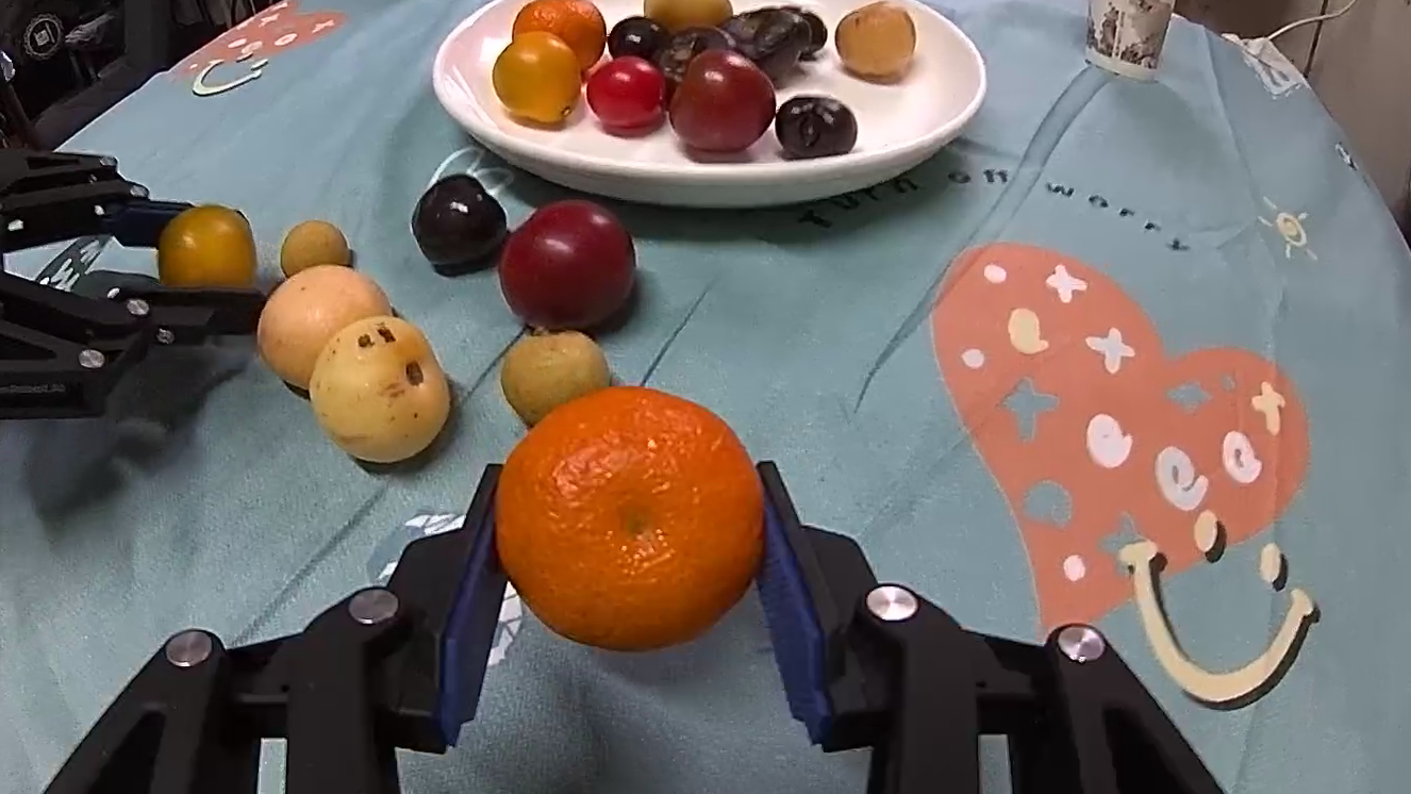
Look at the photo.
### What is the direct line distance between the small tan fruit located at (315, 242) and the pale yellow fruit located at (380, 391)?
9 centimetres

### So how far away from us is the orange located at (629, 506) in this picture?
9 centimetres

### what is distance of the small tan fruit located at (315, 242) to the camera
22 centimetres

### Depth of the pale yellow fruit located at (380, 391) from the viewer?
15 centimetres

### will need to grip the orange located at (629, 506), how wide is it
4 centimetres

